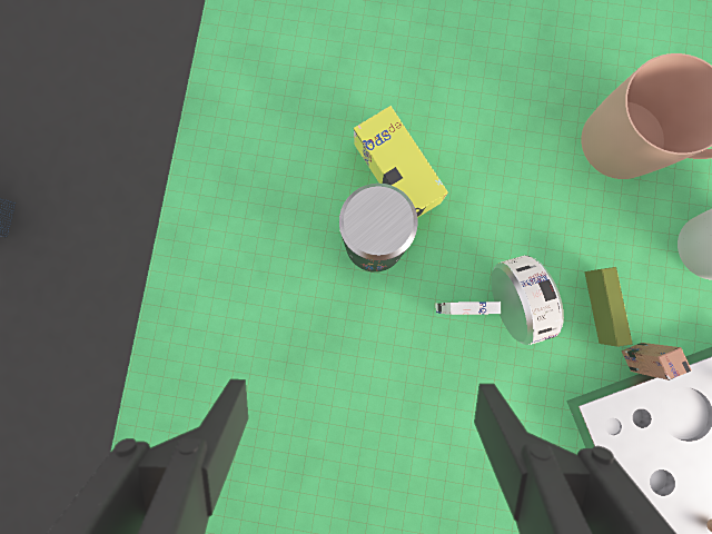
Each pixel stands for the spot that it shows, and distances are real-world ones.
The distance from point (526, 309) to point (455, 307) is 6.3 cm.
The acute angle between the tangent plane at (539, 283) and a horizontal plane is 20°.
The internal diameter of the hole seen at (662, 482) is 2.5 cm.
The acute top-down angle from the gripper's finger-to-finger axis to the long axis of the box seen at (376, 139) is 57°.
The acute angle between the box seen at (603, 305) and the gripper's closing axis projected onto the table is 81°.
